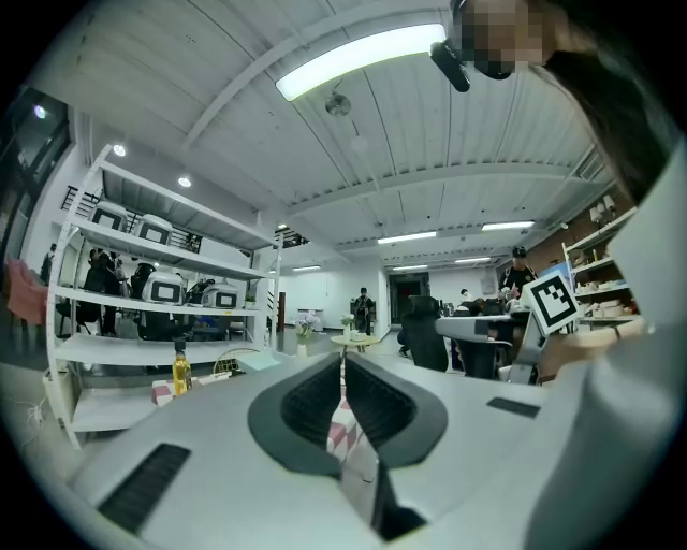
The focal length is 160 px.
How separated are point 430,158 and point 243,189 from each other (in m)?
2.671

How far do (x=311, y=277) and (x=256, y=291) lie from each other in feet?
12.157

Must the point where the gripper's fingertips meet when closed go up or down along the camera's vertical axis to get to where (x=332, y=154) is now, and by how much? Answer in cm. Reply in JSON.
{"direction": "up", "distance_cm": 156.0}

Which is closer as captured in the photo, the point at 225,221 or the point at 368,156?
the point at 225,221

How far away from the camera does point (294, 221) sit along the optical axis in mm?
3027

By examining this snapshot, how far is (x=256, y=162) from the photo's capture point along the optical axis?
5.878ft

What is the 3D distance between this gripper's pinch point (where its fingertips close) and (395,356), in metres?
3.804

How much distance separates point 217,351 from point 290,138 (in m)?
2.405

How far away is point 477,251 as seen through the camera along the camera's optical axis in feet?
15.092

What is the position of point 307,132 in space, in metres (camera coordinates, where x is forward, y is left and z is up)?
(1.449, 0.384, 1.577)

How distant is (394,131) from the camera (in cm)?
142.3

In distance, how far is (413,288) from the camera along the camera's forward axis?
5514 mm

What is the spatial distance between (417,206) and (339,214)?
4.961 ft

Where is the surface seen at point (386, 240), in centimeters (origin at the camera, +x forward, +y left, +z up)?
(329.2, -93.9, 71.4)

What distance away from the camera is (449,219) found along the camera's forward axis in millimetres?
3128

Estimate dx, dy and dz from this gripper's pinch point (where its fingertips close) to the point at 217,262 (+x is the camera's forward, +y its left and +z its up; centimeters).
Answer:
(111.0, 110.2, 15.4)

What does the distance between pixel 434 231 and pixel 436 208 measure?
17.74 inches

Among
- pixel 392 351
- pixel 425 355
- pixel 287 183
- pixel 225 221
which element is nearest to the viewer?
pixel 425 355

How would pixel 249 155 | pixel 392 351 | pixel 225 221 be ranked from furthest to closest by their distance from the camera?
pixel 392 351, pixel 249 155, pixel 225 221

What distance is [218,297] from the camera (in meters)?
1.318

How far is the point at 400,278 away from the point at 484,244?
10.032 ft

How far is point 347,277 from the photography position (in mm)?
5349

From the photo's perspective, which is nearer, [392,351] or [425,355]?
[425,355]

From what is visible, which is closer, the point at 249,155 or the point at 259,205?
the point at 249,155

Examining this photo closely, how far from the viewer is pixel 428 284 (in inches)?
217.20

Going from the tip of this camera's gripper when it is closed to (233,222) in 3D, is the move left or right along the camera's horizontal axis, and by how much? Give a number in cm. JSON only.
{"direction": "left", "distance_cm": 106.7}

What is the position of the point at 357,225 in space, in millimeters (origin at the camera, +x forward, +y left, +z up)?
(3529, -355, 1099)
